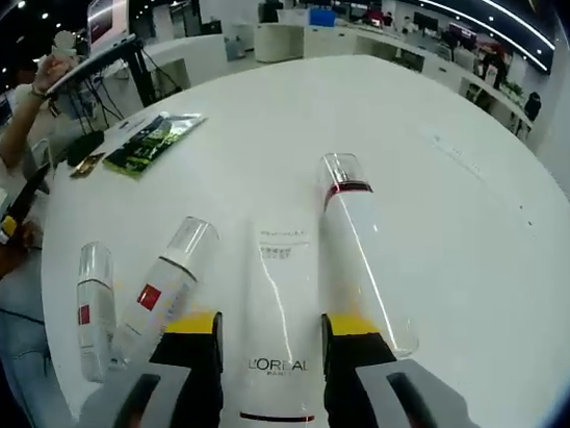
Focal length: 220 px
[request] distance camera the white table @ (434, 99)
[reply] About 17.7 inches
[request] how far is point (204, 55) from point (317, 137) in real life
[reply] About 74.0 inches
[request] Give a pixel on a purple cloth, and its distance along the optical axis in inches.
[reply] Not in the image
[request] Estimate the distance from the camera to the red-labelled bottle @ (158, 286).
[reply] About 4.7 inches
